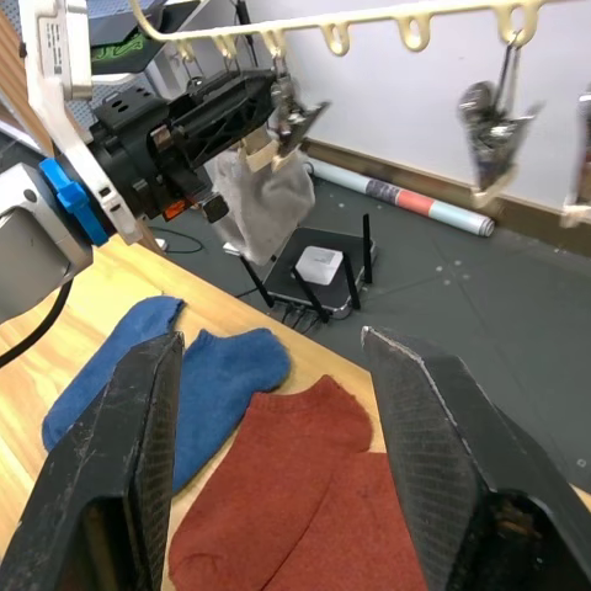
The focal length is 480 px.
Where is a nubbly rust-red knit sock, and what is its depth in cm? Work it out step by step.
Location: (254, 510)
Opposite edges: (223, 461), (308, 523)
Size in pixels = √((308 - 223)² + (523 - 461)²) = 105 px
Real size ≈ 7.3 cm
Distance from the camera = focal length × real size / size in pixels = 480 × 7.3 / 105 = 33.4 cm
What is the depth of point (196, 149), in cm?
24.1
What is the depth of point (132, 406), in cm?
7.1
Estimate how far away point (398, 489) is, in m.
0.088
